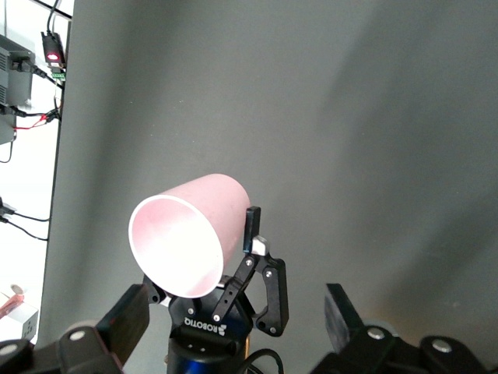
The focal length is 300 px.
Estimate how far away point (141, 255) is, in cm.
27.1
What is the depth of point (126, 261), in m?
0.795
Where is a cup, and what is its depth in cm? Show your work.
Pixel: (187, 241)
Endpoints: (157, 285), (211, 174)
Apparent span = √((211 - 157)² + (285 - 174)²) = 123 px
Real span ≈ 11.3 cm
Depth = focal length × real span / apparent span = 300 × 11.3 / 123 = 27.6 cm
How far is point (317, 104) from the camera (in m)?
0.534
